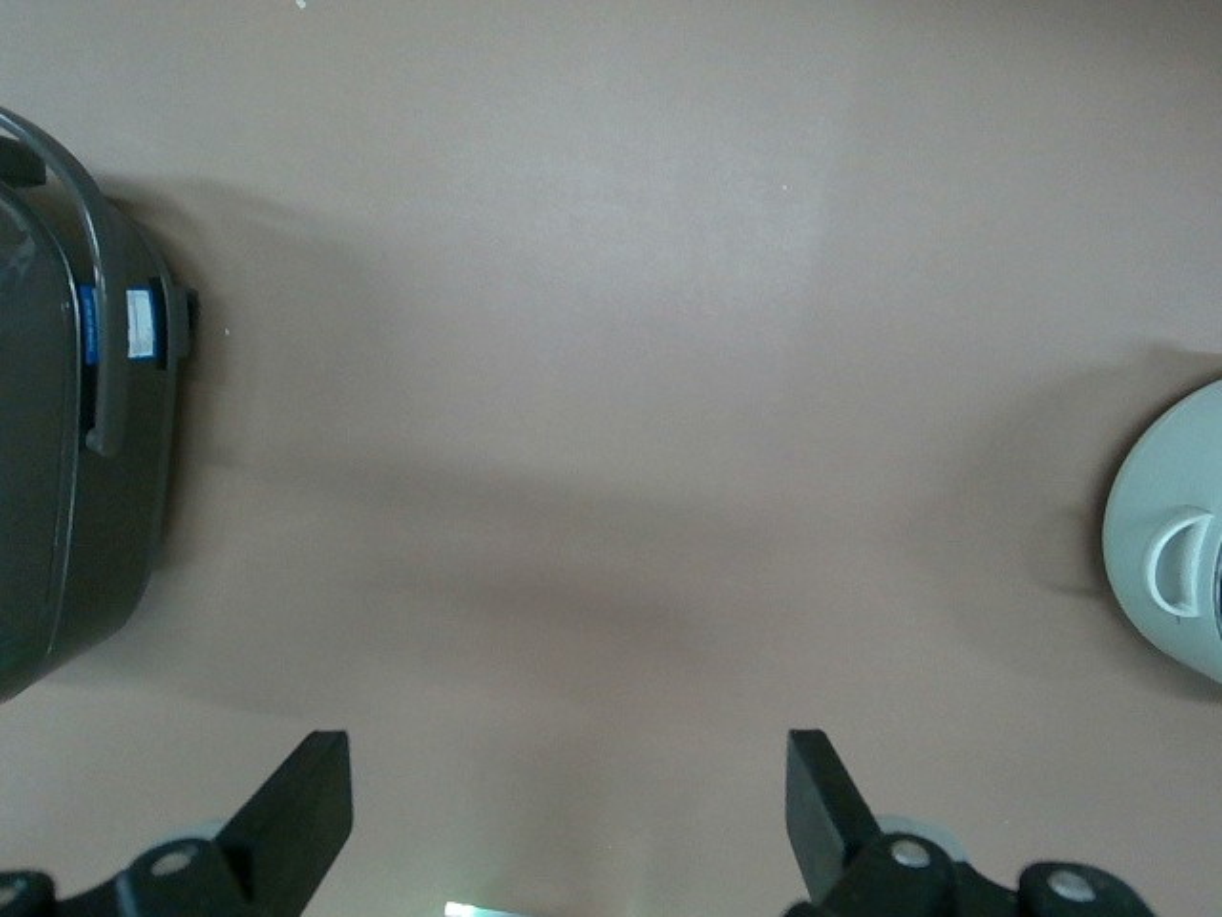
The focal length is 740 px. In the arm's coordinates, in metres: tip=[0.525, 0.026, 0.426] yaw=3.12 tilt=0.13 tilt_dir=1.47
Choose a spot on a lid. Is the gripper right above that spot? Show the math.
Lid: at (41, 363)
Spot straight below the gripper: (609, 428)
Gap right in the picture ≈ -0.320 m
Gap up in the picture ≈ 0.069 m
Picture right, in the arm's axes = (cos(yaw), sin(yaw)) = (cos(3.12), sin(3.12)) = (-1.000, 0.022)
Picture up, in the arm's axes = (-sin(yaw), cos(yaw)) = (-0.022, -1.000)
Move = gap right * picture right + gap up * picture up = -0.320 * (-1.000, 0.022) + 0.069 * (-0.022, -1.000) = (0.318, -0.076) m
New position = tip + move = (0.525, 0.026) + (0.318, -0.076) = (0.843, -0.050) m
Length of the move = sqrt(0.318^2 + (-0.076)^2) = 0.327 m
Lined up (within 0.02 m)? 0.327 >= 0.02, so no
